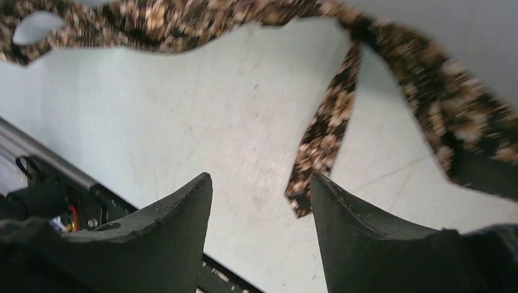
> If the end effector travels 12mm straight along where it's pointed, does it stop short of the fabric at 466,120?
yes
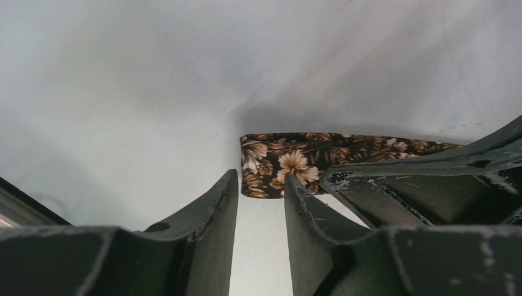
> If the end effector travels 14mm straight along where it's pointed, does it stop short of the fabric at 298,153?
yes
